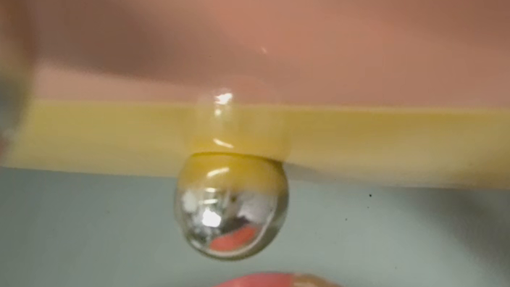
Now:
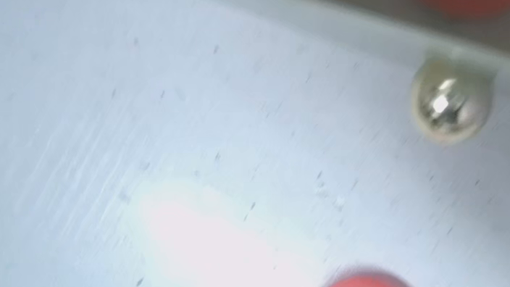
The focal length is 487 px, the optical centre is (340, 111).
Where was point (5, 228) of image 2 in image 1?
out of view
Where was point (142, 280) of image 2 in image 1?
out of view
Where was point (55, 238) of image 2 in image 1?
out of view
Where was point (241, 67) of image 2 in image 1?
out of view
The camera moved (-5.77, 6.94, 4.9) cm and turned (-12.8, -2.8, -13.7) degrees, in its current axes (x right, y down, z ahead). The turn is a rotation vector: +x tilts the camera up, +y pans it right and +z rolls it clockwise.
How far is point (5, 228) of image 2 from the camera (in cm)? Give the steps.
Same point in image 1: out of view, so can't triangulate
Depth ≈ 21.2 cm
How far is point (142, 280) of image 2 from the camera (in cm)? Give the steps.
Same point in image 1: out of view, so can't triangulate
Depth ≈ 20.4 cm
